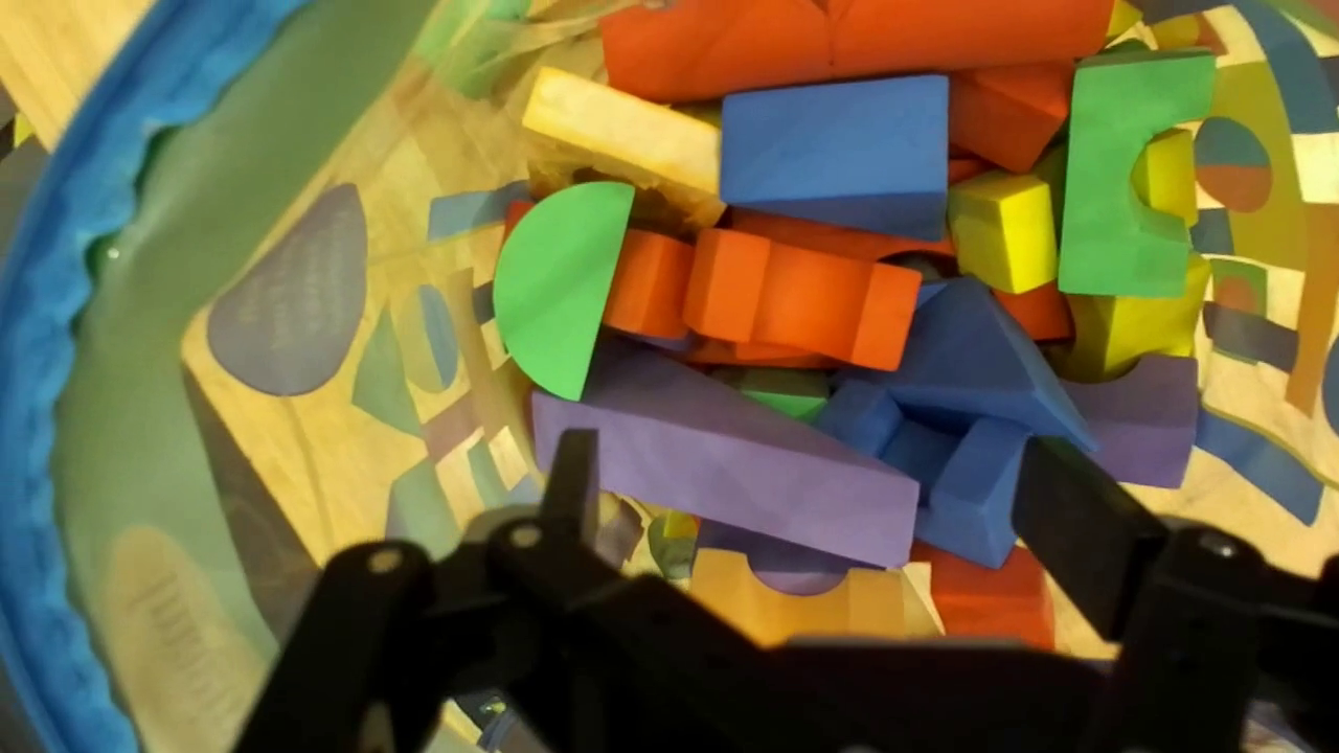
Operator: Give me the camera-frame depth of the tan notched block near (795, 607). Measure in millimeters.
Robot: 300 mm
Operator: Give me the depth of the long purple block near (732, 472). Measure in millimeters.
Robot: 285 mm
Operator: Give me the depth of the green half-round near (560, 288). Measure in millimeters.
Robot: 272 mm
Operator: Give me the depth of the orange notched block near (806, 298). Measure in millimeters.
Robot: 278 mm
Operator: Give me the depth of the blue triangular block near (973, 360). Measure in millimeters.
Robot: 271 mm
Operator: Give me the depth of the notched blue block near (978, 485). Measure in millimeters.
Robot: 256 mm
